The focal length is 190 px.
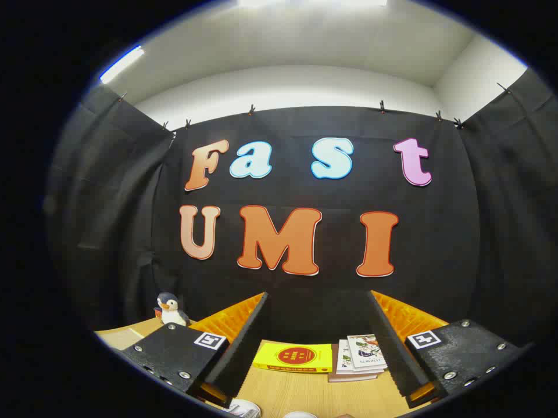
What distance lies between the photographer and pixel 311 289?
73.5 centimetres

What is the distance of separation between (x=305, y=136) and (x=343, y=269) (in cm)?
77.3

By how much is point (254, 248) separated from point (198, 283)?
430 mm

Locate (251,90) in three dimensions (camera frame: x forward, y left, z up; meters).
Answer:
(1.385, 0.312, 1.206)

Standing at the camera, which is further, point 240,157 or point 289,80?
point 289,80

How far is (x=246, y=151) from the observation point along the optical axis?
3.344ft

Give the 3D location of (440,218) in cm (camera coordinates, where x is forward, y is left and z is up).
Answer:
(64.4, -72.8, -4.4)

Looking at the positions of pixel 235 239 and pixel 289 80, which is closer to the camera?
pixel 235 239

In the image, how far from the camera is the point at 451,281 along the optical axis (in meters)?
0.545

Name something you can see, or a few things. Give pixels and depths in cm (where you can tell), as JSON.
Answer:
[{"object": "yellow book", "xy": [293, 357], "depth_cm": 45.0}, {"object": "black cloth wall", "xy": [441, 244], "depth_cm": 61.2}, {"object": "wooden table", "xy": [313, 392]}, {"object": "toy penguin", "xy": [171, 310]}]

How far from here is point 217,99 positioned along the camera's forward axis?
1478 millimetres

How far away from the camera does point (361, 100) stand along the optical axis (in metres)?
1.086

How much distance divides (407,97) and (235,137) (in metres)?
1.354

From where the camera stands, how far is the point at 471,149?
0.655m

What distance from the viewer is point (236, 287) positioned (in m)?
0.841

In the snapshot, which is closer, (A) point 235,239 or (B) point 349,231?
(B) point 349,231

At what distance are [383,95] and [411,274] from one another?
4.738 ft

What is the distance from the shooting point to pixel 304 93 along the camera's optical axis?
1.219 metres
